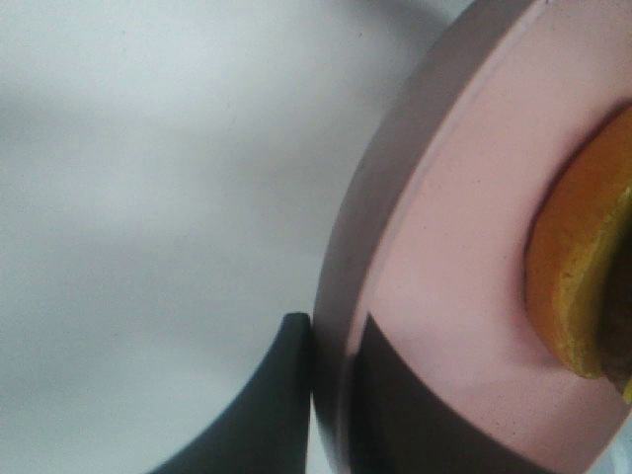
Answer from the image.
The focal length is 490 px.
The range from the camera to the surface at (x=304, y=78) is 8.1 inches.
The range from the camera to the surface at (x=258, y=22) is 7.3 inches.
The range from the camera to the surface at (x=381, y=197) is 3.5 inches.
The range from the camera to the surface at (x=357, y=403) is 3.7 inches.
